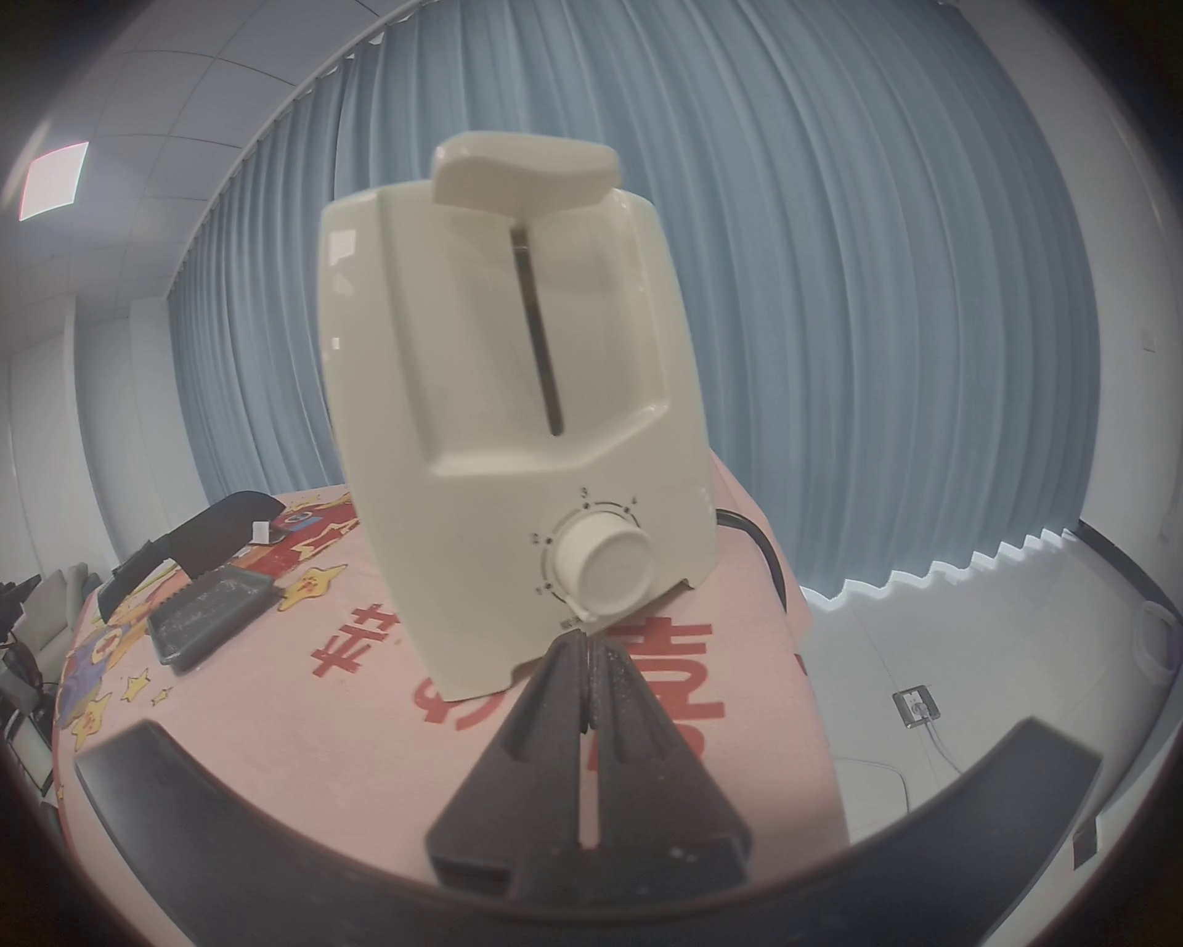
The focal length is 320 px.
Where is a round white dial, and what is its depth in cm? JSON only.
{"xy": [601, 553], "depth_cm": 8.4}
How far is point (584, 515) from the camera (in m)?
0.092
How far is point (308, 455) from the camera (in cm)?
124.7
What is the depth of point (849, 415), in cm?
74.0
